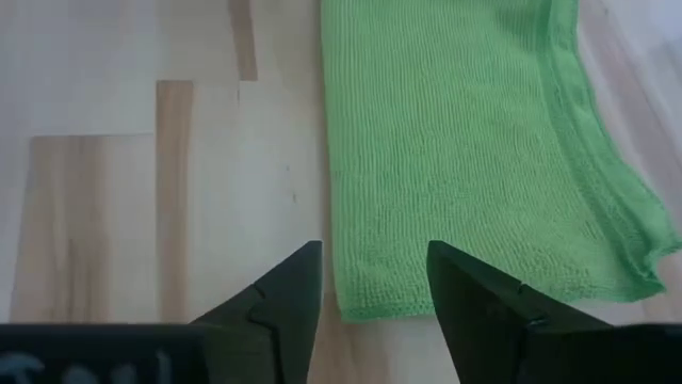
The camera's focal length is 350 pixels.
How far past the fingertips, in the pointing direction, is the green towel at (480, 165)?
~0.072 metres

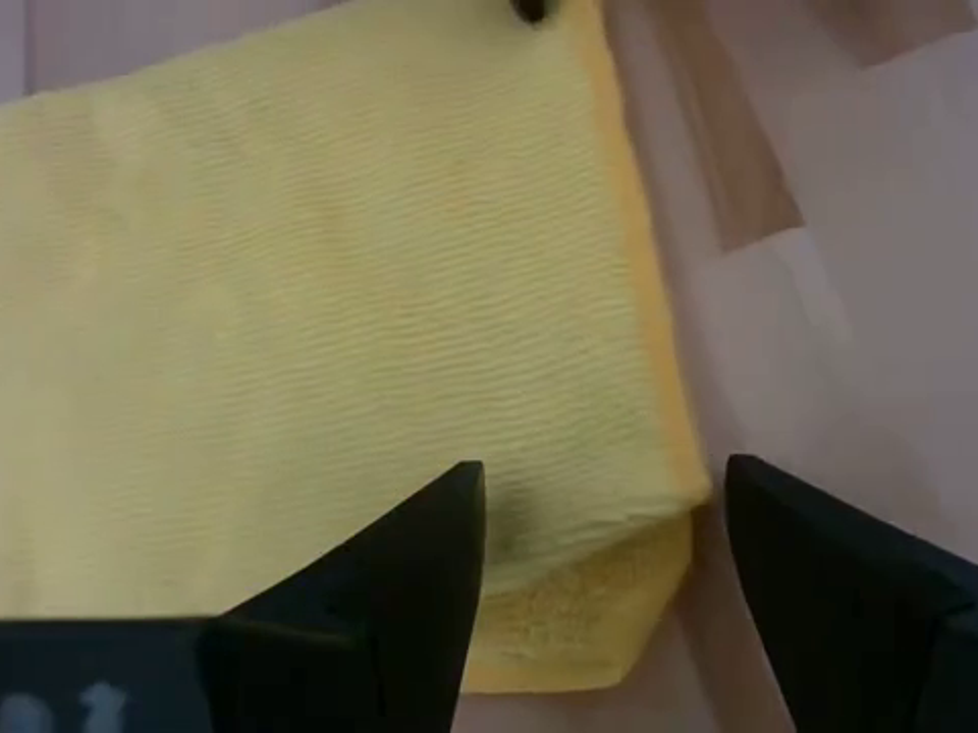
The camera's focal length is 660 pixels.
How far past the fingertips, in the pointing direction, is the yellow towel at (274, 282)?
~0.044 metres

